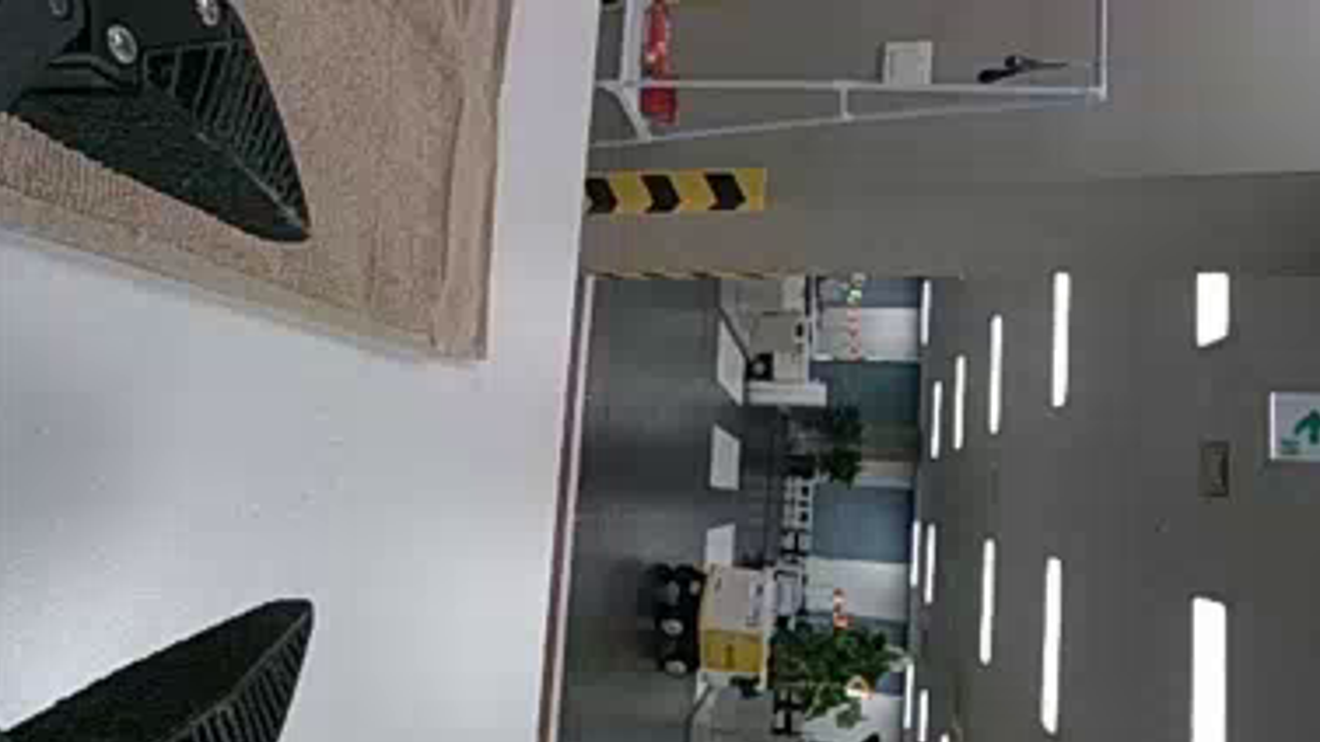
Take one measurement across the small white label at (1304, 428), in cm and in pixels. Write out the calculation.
Physical size ~ 22.0 cm
Opposite edges: (1304, 393), (1304, 460)
Size in pixels = 460 - 393 = 67 px
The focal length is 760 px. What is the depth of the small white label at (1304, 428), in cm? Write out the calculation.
Distance from the camera = focal length * physical size / size in pixels = 760 * 22.0 / 67 = 249.6 cm
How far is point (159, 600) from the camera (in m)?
0.257
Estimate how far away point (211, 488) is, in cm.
27.6
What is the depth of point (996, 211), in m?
2.122
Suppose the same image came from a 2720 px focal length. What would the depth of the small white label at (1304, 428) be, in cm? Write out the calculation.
Distance from the camera = focal length * physical size / size in pixels = 2720 * 22.0 / 67 = 893.1 cm
